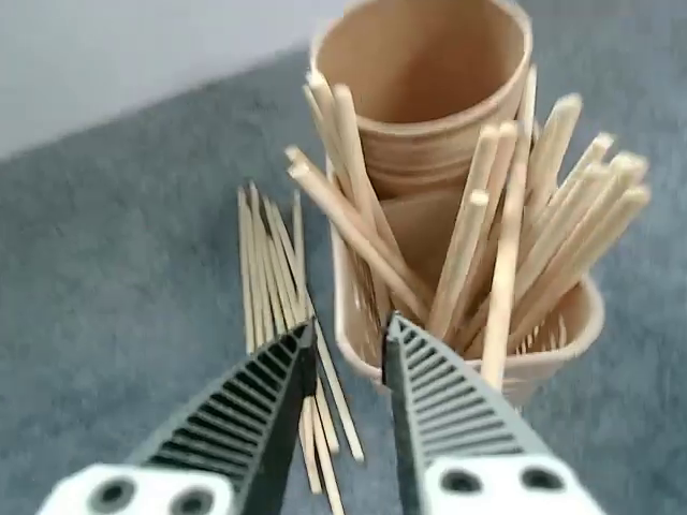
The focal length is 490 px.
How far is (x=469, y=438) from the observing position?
85mm

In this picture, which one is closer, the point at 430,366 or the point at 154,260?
the point at 430,366

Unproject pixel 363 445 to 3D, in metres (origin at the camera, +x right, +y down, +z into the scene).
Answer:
(0.017, 0.111, 0.280)

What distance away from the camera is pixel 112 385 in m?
0.313

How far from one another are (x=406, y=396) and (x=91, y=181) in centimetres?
39.2

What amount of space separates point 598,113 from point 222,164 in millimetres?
296

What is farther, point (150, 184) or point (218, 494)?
point (150, 184)

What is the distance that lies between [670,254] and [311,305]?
23.3 centimetres

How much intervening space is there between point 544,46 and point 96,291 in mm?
403

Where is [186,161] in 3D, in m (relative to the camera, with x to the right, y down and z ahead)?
(-0.125, -0.076, 0.414)

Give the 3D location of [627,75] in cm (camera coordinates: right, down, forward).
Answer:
(23.1, -13.9, 38.6)

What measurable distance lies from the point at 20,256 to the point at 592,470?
0.410 meters

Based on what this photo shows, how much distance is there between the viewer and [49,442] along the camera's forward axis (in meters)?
0.299

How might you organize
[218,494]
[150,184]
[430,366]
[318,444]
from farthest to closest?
[150,184] → [318,444] → [430,366] → [218,494]

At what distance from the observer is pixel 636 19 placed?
1.357 feet

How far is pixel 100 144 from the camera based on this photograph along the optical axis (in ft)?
1.419

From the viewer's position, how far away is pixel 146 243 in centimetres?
37.4

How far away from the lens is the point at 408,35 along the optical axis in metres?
0.216

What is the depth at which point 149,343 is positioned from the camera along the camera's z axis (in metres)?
0.325

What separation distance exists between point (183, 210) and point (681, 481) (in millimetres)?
366

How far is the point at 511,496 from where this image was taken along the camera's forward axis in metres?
0.071

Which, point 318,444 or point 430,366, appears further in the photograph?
point 318,444

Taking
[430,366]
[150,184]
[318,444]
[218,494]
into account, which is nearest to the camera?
[218,494]
